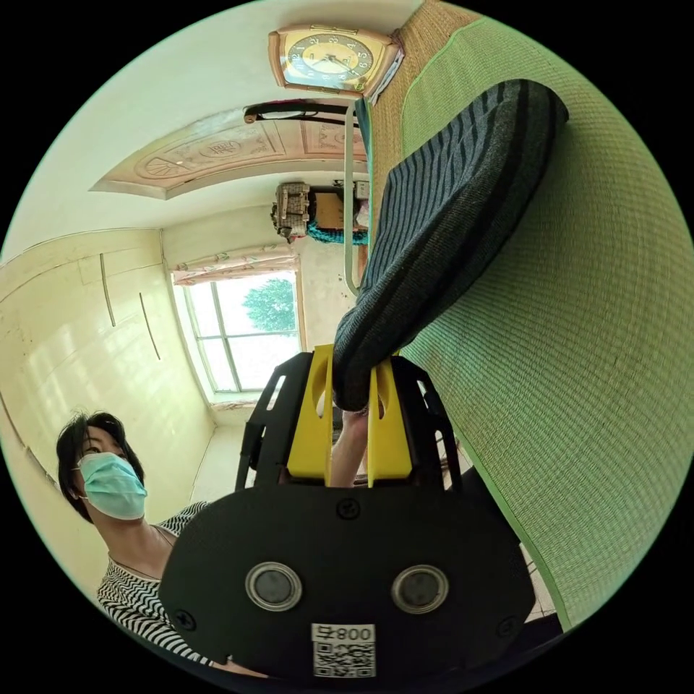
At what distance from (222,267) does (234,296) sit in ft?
1.468

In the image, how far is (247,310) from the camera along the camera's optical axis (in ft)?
7.782

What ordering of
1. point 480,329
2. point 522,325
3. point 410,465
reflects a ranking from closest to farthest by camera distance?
point 410,465
point 522,325
point 480,329

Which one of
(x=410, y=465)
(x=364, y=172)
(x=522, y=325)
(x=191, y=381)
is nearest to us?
(x=410, y=465)

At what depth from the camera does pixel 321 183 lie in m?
1.218

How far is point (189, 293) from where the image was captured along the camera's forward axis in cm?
214.1

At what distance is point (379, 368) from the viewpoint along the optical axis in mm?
101

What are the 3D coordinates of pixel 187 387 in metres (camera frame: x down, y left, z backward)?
(0.484, 2.309, -2.312)

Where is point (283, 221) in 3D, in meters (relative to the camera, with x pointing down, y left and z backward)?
(-0.962, 0.489, -1.264)

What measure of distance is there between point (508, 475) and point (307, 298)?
231.0cm

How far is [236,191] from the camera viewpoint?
3.970ft

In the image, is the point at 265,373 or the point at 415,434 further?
the point at 265,373

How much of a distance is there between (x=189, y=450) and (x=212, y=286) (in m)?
2.230

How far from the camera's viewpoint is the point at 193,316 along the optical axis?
90.69 inches

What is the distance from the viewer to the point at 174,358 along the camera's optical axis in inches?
82.42

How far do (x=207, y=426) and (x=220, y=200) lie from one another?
3.085 m

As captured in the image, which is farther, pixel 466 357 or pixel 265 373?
pixel 265 373

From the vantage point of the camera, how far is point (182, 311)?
2165mm

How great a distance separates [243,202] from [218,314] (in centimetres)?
145.5

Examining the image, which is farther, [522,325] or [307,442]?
[522,325]

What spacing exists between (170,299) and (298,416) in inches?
122.21

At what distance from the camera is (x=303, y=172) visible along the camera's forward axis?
3.355ft

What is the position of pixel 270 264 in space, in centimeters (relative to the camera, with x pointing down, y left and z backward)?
(-94.0, 85.4, -194.3)
